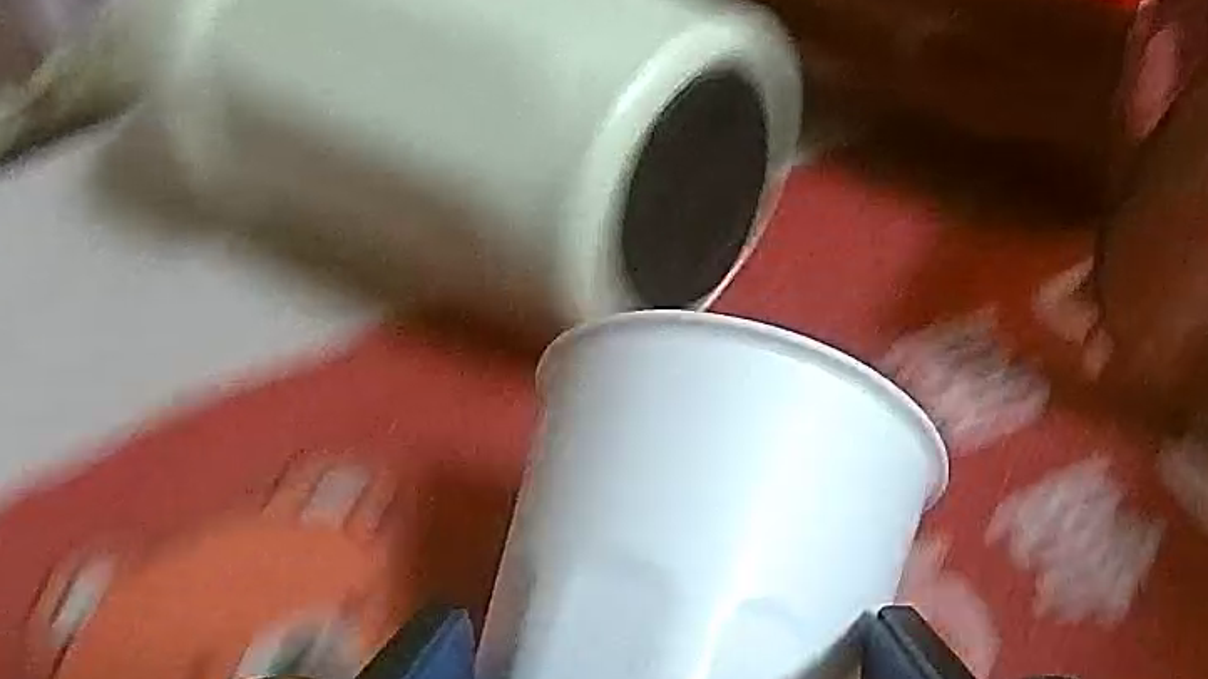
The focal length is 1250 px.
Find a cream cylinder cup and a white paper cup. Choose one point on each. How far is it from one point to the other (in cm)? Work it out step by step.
Cream cylinder cup: pixel (415, 81), depth ≈ 22.6 cm
White paper cup: pixel (731, 489), depth ≈ 14.5 cm
Offset across the image ≈ 8.5 cm
Depth offset = 22.6 - 14.5 = 8.1 cm
Distance = √(offset across the image² + depth offset²) = √(8.5² + 8.1²) = 11.7 cm
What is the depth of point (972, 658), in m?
0.195
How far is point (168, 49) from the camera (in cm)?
25.5
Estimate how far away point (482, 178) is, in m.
0.220
